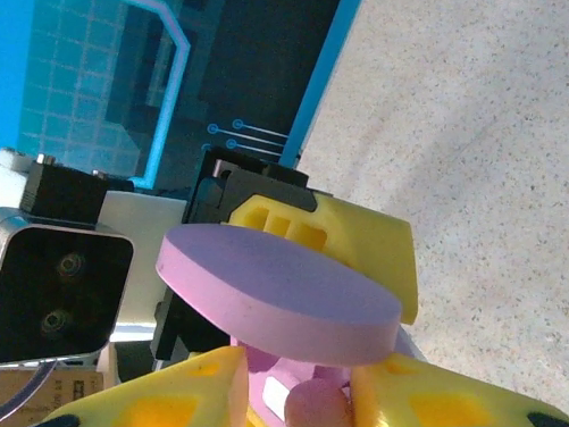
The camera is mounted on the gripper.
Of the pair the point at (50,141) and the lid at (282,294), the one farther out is the point at (50,141).
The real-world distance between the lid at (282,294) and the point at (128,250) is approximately 89mm.
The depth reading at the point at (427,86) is 487mm.
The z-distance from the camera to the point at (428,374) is 75mm.
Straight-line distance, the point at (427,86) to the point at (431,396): 471mm.
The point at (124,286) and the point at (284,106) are 655mm apart.
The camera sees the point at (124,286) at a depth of 152mm.
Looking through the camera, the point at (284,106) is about 769mm away.
